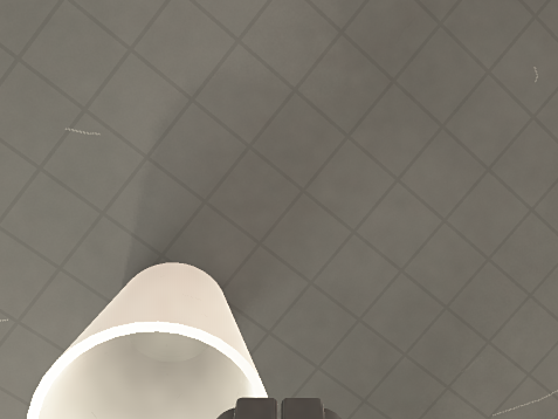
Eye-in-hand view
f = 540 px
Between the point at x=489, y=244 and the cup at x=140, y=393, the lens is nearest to the cup at x=140, y=393.
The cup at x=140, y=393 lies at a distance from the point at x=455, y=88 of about 0.191m.
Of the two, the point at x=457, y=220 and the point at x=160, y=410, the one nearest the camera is the point at x=160, y=410.
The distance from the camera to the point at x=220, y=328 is 0.169m.
